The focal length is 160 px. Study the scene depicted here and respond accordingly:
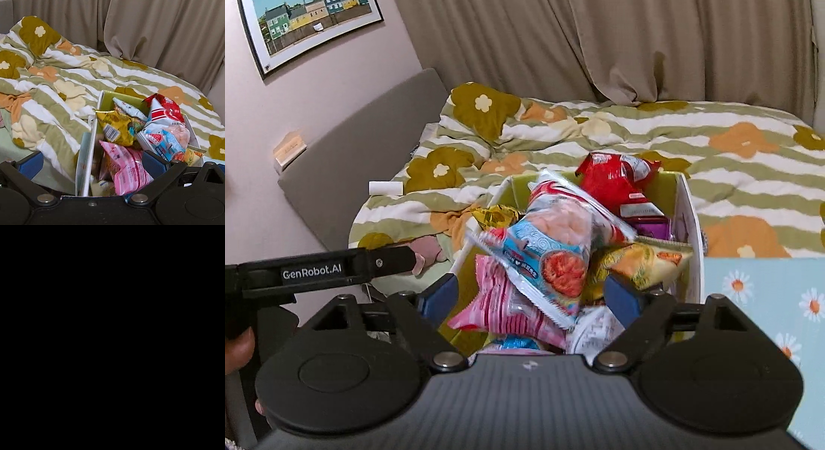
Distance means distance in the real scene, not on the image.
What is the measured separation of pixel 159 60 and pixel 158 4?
558 mm

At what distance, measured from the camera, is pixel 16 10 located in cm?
101.1

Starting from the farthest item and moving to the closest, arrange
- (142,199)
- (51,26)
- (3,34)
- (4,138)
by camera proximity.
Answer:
(51,26) > (3,34) > (4,138) > (142,199)

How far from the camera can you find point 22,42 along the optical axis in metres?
0.858

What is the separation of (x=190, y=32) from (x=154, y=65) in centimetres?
48.2

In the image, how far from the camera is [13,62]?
29.14 inches

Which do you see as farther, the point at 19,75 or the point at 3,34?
the point at 3,34

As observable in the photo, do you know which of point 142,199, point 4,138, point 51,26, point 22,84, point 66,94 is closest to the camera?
point 142,199

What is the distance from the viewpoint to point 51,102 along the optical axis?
0.646 m

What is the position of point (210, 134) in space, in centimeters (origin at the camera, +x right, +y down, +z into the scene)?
(66.7, 13.9, 91.2)

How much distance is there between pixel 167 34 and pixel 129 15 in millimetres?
372

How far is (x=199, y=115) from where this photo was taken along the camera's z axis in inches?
40.45

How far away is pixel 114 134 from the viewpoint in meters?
0.260

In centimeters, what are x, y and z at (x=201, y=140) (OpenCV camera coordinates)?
(54.2, 16.2, 84.8)

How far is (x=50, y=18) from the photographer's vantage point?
1142mm

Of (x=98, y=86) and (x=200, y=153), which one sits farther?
(x=98, y=86)

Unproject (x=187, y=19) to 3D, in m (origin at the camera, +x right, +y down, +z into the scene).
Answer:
(0.684, -0.812, 1.115)

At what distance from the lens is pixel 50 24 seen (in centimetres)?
118.3

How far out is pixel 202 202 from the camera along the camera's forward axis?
0.173 ft

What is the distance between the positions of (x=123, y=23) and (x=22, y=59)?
2.697 ft

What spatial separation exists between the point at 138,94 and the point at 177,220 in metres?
0.943

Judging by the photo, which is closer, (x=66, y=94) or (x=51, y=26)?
(x=66, y=94)

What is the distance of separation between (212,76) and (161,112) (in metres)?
1.484
